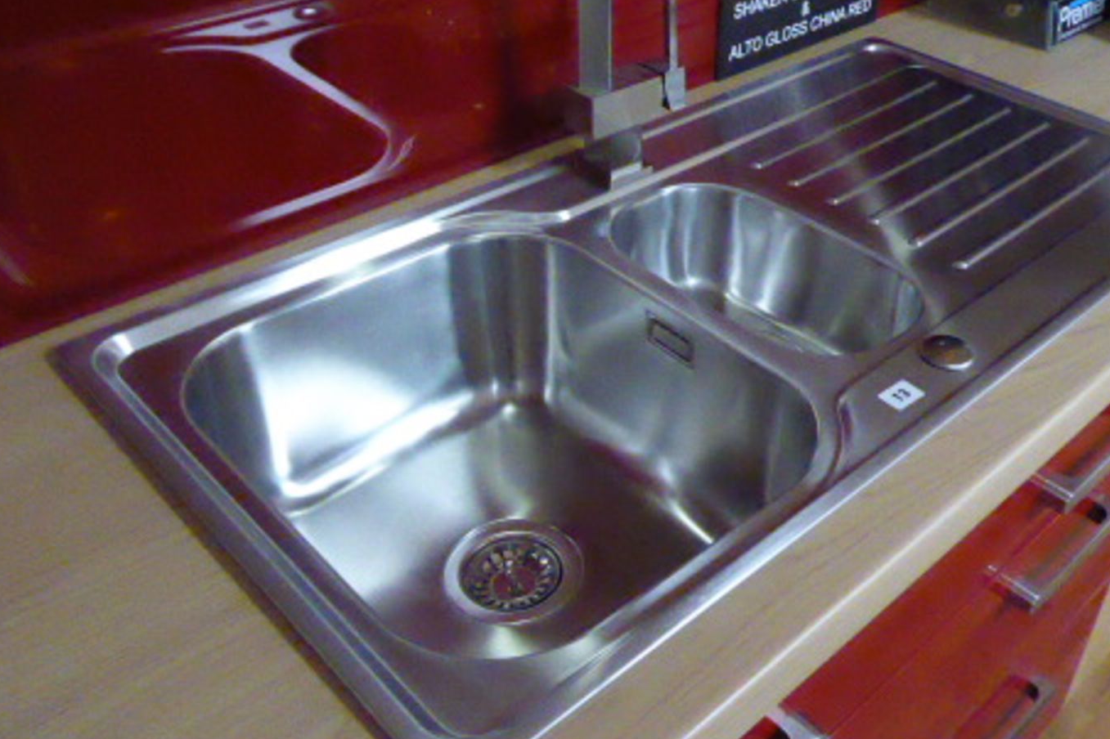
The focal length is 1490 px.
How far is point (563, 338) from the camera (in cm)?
128.0
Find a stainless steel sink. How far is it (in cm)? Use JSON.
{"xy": [623, 380], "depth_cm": 125.6}
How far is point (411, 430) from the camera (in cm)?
126.8
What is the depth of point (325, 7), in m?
1.15
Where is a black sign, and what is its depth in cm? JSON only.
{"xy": [796, 8], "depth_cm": 154.7}
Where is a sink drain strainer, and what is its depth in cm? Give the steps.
Position in the image: (514, 566)
Opposite edges: (456, 576), (577, 554)
Span in the image = sqrt((577 - 456)**2 + (576 - 554)**2) = 123 px
Actual span ~ 9.7 cm
Depth = focal length * actual span / span in the image = 1490 * 9.7 / 123 = 117.5 cm
